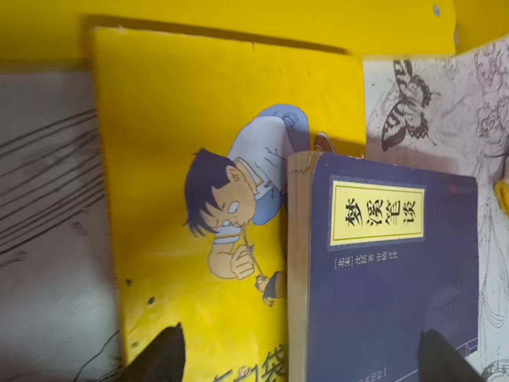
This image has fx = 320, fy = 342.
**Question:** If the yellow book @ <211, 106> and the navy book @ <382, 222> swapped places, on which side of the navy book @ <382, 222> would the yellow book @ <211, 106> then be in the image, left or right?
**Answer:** right

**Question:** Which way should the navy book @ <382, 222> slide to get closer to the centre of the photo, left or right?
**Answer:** left

